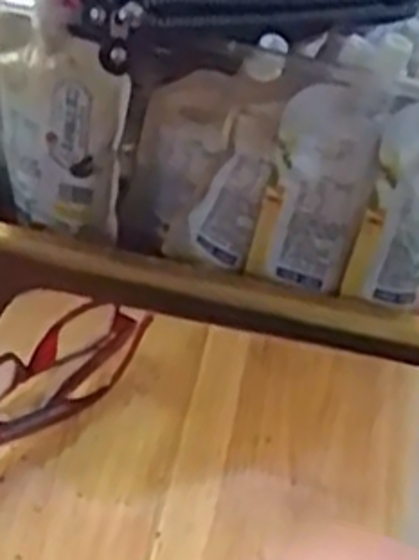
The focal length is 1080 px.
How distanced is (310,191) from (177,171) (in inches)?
3.34

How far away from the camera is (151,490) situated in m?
0.44

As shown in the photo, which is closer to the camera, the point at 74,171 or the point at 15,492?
the point at 15,492

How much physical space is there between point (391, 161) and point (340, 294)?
0.08 meters

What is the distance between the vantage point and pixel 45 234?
1.973 feet

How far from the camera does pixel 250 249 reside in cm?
58.3

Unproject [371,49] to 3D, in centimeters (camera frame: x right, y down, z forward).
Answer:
(7.7, -10.9, 54.0)

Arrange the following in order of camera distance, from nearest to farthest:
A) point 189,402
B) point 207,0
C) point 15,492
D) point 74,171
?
point 15,492 → point 189,402 → point 207,0 → point 74,171

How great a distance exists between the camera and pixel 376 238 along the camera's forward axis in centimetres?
57.0

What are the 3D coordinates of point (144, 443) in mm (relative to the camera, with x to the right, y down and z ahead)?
(-28, 70, 458)

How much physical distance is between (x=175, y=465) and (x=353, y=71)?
207mm

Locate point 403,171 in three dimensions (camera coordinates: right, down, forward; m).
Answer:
(0.095, -0.052, 0.546)

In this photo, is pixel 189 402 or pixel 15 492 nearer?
pixel 15 492

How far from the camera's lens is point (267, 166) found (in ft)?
1.85

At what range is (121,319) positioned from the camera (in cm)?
50.8

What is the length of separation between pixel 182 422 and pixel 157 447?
0.02 metres

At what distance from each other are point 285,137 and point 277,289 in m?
0.08

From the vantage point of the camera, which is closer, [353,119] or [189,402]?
[189,402]

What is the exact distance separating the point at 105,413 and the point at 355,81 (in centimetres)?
20.1

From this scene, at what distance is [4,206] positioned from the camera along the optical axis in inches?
24.52

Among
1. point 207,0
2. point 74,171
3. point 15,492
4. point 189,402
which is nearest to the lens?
point 15,492

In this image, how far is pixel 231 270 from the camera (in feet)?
1.93

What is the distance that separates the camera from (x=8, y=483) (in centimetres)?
42.2
